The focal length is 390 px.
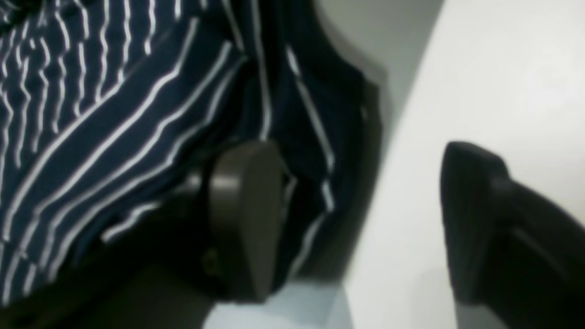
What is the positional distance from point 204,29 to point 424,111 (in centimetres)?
15.0

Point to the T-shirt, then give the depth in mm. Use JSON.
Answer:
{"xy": [81, 93], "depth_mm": 339}

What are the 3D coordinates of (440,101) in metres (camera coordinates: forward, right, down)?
(0.165, 0.065, -0.028)

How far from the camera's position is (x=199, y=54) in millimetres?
250

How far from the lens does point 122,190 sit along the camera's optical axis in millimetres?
247

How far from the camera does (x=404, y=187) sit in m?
0.162

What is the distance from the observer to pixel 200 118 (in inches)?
9.18

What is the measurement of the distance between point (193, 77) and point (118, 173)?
0.245 ft

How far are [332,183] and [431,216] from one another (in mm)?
47

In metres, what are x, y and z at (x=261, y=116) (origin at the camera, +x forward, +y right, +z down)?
(0.220, -0.016, -0.026)

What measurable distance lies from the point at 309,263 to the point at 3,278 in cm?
26.1

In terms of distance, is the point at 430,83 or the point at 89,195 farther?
the point at 89,195

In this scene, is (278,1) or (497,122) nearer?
(497,122)

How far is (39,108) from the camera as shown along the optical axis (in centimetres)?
36.4

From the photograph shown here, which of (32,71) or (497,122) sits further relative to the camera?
(32,71)

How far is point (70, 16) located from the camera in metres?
0.377

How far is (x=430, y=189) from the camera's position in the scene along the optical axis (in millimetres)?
155

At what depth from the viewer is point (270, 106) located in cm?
21.8
